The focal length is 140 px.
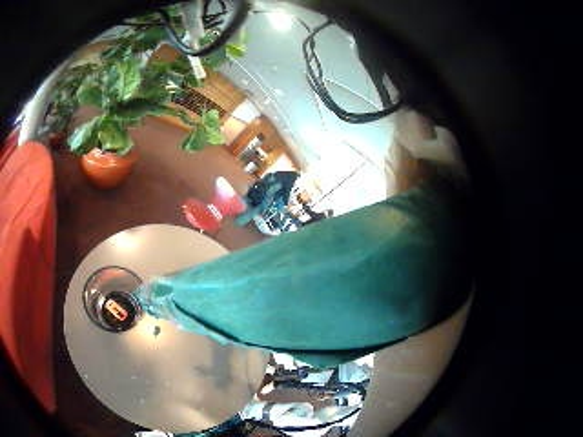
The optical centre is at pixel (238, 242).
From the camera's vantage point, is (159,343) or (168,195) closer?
(159,343)

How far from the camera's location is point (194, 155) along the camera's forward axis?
134.67 inches

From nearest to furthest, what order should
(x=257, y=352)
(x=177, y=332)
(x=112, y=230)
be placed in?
1. (x=177, y=332)
2. (x=257, y=352)
3. (x=112, y=230)

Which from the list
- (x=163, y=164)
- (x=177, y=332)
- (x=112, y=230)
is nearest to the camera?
(x=177, y=332)

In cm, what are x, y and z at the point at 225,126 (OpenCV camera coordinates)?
(-51.3, -533.0, 502.6)

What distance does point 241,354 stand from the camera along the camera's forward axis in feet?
1.612

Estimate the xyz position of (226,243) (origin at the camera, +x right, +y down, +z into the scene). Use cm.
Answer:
(-15.2, 0.9, 218.1)

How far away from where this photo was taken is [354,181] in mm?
2808

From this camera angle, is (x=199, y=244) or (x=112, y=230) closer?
(x=199, y=244)

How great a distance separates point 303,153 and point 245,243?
4.663 m

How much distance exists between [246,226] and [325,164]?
3.756 meters

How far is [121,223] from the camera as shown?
1165 mm

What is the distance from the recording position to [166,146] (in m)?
2.735

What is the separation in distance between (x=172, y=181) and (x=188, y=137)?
998 millimetres

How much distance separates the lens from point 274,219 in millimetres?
3332

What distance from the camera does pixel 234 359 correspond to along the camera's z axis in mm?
456

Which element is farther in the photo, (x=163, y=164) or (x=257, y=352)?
(x=163, y=164)

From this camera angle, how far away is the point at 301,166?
180.51 inches

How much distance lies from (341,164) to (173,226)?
5240mm

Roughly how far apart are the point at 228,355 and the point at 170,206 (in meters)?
1.879

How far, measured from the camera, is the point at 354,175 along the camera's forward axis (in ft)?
8.895

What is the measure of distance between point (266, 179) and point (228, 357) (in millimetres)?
2597

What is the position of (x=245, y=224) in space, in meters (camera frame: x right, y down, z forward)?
(0.193, -0.391, 2.976)
